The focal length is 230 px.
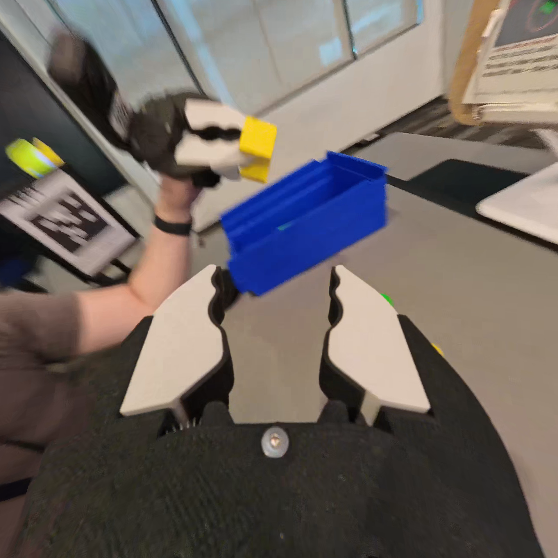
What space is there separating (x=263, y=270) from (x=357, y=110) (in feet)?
9.96

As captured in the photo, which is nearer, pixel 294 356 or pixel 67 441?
pixel 67 441

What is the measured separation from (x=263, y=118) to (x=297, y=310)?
8.973 ft

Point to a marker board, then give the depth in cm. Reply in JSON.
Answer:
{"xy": [66, 223], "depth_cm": 73.9}

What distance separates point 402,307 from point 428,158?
1.322 feet

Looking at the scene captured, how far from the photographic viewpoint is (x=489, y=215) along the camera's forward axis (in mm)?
329

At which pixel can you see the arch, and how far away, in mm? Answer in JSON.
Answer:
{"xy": [258, 148], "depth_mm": 217}

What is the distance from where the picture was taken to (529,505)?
0.15 m

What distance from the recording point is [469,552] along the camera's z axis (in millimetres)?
37

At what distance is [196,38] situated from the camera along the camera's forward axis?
2.08 m

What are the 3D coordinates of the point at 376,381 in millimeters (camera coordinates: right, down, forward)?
(28, 29, 66)

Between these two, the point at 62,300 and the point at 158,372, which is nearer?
the point at 158,372

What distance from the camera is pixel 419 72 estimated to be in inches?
100.04

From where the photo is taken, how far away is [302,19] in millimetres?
2170

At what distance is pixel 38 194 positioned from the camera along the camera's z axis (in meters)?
0.68

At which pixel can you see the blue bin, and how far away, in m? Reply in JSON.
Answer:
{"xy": [302, 223], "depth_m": 0.358}

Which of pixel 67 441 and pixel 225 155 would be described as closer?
pixel 67 441

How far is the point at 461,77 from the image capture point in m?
0.29

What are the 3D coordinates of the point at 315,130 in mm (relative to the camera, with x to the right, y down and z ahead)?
(406, -1668, 2627)

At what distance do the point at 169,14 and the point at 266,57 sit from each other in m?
0.85
